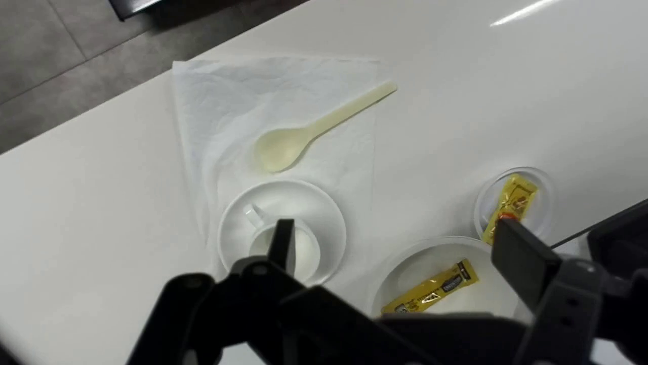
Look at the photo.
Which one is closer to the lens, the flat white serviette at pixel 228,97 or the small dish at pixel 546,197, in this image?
the flat white serviette
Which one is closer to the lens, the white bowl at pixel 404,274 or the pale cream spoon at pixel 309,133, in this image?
the pale cream spoon
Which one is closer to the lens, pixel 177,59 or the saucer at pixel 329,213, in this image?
the saucer at pixel 329,213
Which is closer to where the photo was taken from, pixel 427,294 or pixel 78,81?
pixel 427,294
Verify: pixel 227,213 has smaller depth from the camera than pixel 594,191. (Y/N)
Y
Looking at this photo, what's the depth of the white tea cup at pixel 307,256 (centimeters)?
36.6 cm
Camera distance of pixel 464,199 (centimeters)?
39.0 cm
